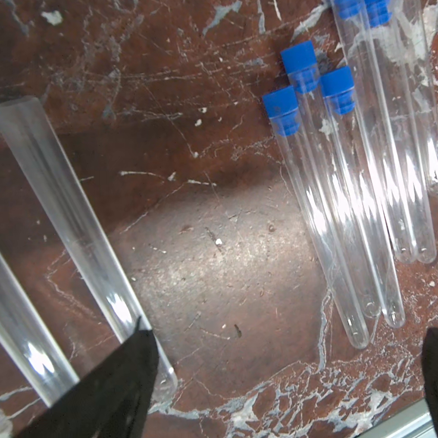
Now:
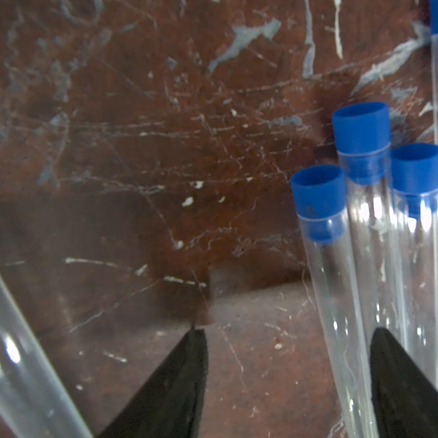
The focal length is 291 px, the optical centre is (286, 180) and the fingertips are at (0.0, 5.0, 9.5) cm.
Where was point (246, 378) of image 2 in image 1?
[253, 260]
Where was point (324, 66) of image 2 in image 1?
[271, 25]
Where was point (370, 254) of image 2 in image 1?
[322, 150]
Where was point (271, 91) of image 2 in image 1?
[241, 44]
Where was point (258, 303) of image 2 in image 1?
[253, 196]
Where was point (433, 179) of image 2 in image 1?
[347, 81]
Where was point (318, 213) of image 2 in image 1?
[282, 110]
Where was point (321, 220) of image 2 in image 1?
[284, 115]
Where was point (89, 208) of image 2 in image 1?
[135, 133]
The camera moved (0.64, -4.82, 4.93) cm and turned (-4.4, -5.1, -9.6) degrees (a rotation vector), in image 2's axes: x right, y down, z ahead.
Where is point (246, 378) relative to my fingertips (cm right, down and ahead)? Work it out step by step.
In image 1: (253, 260)
Lens distortion: small
Without the rotation = (253, 260) rotated by (4.4, 5.1, 9.6) degrees = (269, 232)
Parallax in y = 232 - 378 = -146 px
Pixels from centre = 232 - 180 = 52 px
Depth = (focal length × move down - pixels from centre × move ahead) / parallax = (291 × (-4.82) - 52 × 4.93) / (-146) = (-1402.62 - 256.36) / (-146) = -1658.98 / (-146) = 11.4 cm
Right of the camera ≈ -1.6 cm
Down from the camera ≈ 7.3 cm
From the fingertips = (right, down, depth) - fingertips = (-1.6, 7.3, 11.4) - (0.0, 5.0, 9.5) = (-1.6, 2.3, 1.9) cm
Would closing now pinch that exact spot? no
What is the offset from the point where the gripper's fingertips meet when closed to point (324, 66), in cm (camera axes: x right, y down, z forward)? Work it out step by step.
In image 1: (271, 25)
Lens distortion: small, but non-square pixels can throw off triangulation
Depth by eye ≈ 8.3 cm
Right of the camera ≈ 1.1 cm
Down from the camera ≈ -3.1 cm
From the fingertips = (right, down, depth) - fingertips = (1.1, -3.1, 8.3) - (0.0, 5.0, 9.5) = (1.1, -8.1, -1.2) cm
Would closing now pinch that exact spot? no
